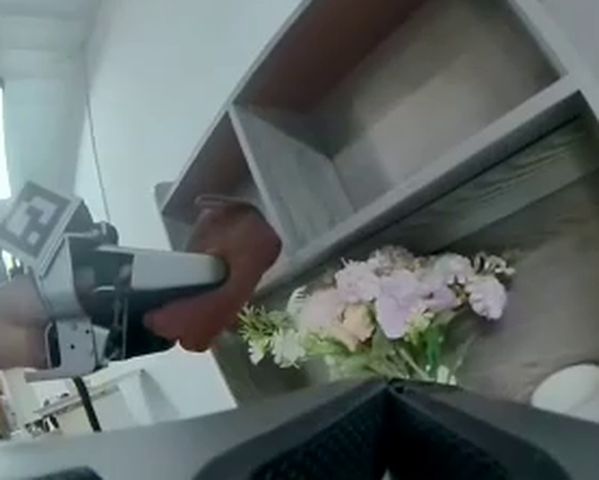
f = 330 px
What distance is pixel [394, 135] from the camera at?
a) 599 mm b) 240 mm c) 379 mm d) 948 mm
c)
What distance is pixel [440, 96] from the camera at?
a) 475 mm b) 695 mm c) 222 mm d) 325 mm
d)
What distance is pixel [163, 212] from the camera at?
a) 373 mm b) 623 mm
b)
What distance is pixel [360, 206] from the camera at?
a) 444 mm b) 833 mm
a)
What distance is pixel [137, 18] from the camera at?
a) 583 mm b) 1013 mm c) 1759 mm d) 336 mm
b)
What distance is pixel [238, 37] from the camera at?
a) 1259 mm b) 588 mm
b)
